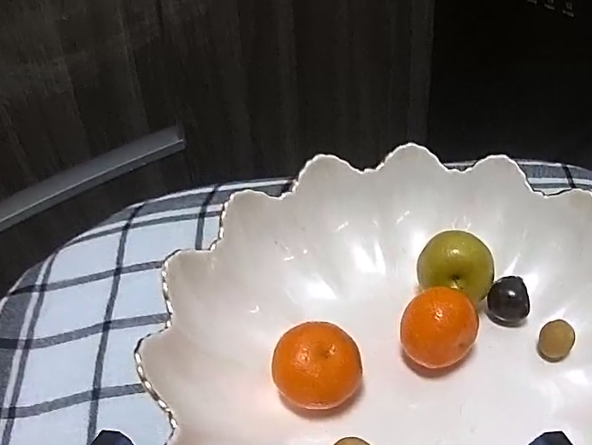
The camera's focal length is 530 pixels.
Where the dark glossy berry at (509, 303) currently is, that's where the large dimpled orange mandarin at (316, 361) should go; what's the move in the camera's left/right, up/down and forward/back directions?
114 mm to the right, 27 mm up and 46 mm forward

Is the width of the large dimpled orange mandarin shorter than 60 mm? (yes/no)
Yes

